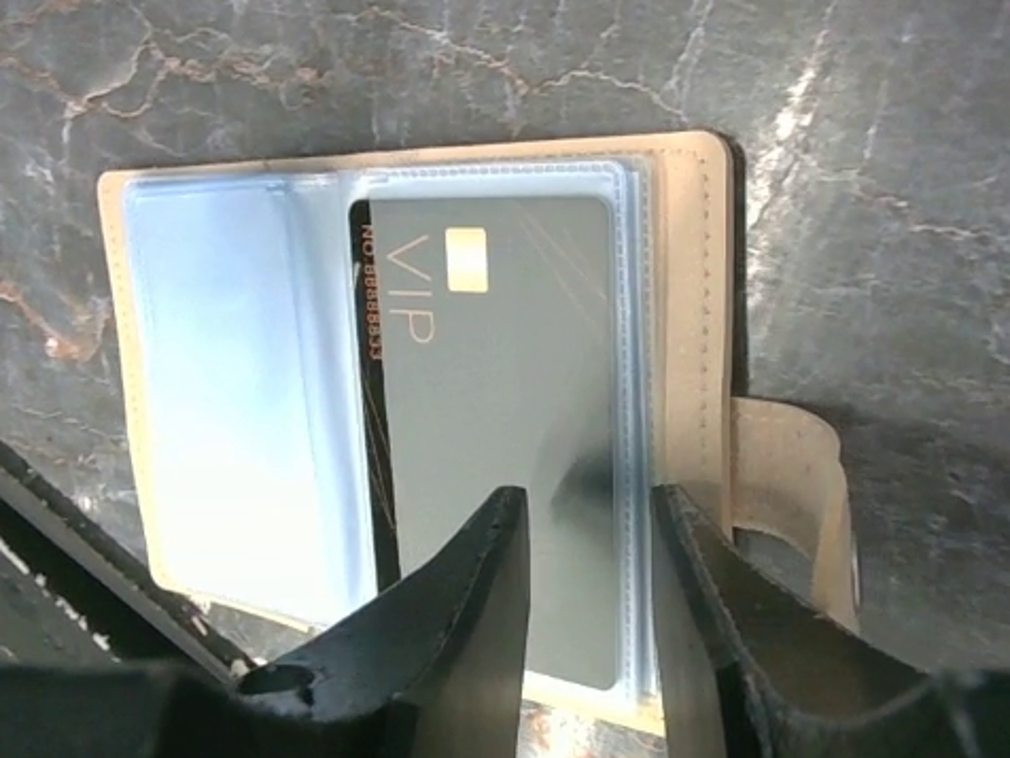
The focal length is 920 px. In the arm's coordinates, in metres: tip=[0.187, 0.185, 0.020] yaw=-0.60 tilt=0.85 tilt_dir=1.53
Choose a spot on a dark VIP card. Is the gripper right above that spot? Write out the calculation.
Dark VIP card: pixel (493, 406)
Where the gripper would land: (618, 489)
Offset right in the picture ≈ -0.026 m
Offset up in the picture ≈ 0.012 m
Picture right, in the arm's axes = (cos(yaw), sin(yaw)) = (cos(-0.60), sin(-0.60)) = (0.825, -0.565)
Picture up, in the arm's axes = (-sin(yaw), cos(yaw)) = (0.565, 0.825)
Move = offset right × picture right + offset up × picture up = -0.026 × (0.825, -0.565) + 0.012 × (0.565, 0.825) = (-0.015, 0.025) m
Goal = tip + move = (0.187, 0.185) + (-0.015, 0.025) = (0.172, 0.210) m
Distance to move = √((-0.015)² + 0.025²) = 0.029 m
Lined up (within 0.02 m)? 0.029 ≥ 0.02, so no
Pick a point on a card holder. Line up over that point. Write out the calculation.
Card holder: pixel (750, 453)
Where the gripper would land: (618, 489)
Offset right in the picture ≈ 0.023 m
Offset up in the picture ≈ 0.009 m
Picture right, in the arm's axes = (cos(yaw), sin(yaw)) = (cos(-0.60), sin(-0.60)) = (0.825, -0.565)
Picture up, in the arm's axes = (-sin(yaw), cos(yaw)) = (0.565, 0.825)
Move = offset right × picture right + offset up × picture up = 0.023 × (0.825, -0.565) + 0.009 × (0.565, 0.825) = (0.024, -0.006) m
Goal = tip + move = (0.187, 0.185) + (0.024, -0.006) = (0.211, 0.179) m
Distance to move = √(0.024² + (-0.006)²) = 0.025 m
Lined up before the move (within 0.02 m)? 0.025 ≥ 0.02, so no
